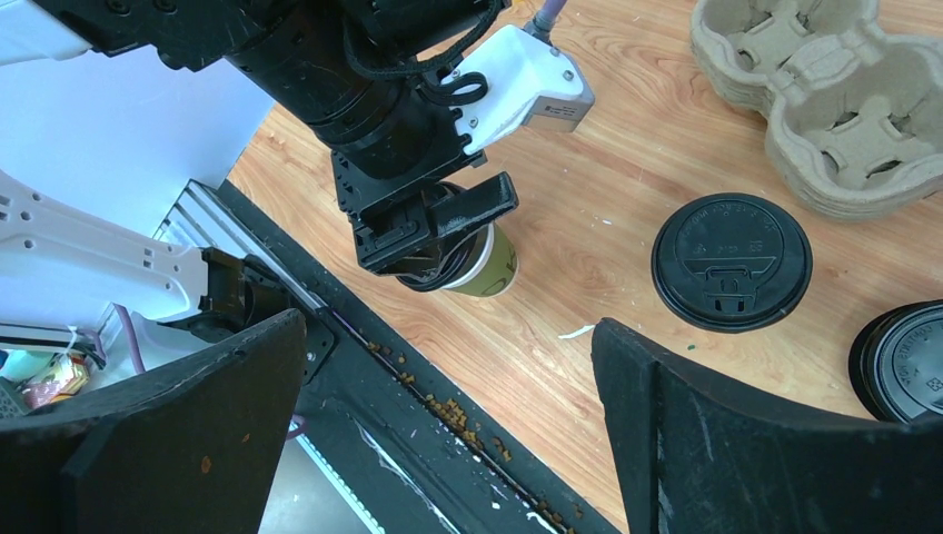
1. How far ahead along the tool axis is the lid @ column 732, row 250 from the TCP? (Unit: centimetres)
approx. 11.0 centimetres
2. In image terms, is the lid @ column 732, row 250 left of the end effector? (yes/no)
no
